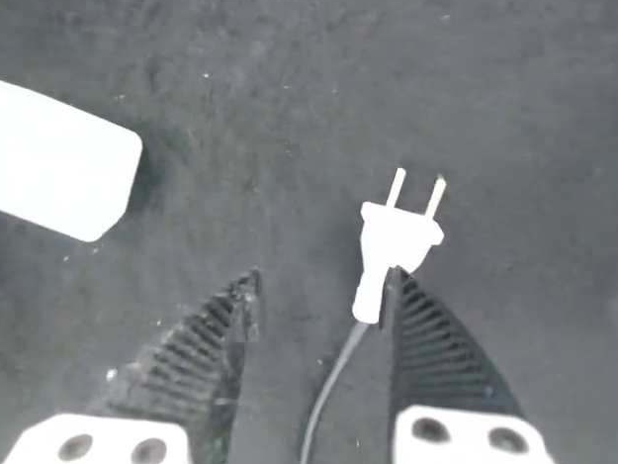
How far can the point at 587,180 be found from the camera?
0.466 ft

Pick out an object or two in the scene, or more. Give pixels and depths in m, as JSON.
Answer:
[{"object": "white outlet block", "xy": [56, 172], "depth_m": 0.123}, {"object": "loose white two-prong plug", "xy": [397, 236], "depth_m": 0.143}]

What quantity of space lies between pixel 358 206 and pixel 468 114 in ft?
0.14

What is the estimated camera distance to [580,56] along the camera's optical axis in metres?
0.13

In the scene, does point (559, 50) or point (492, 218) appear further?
point (492, 218)

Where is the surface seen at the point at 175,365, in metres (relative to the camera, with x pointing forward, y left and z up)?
(0.092, 0.027, -0.027)

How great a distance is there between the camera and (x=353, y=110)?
0.429ft

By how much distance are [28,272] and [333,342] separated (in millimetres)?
108

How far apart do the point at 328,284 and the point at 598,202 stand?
0.09m

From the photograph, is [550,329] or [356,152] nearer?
[356,152]

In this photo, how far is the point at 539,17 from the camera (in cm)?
12.2

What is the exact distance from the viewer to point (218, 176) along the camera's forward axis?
13.8cm

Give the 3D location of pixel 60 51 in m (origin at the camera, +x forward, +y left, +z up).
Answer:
(0.122, 0.068, 0.049)

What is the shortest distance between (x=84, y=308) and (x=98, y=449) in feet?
0.31

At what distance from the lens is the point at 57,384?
171 mm

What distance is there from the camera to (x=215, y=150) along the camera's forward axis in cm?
13.5

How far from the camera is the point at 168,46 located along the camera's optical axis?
0.400ft

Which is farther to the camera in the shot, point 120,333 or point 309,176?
point 120,333
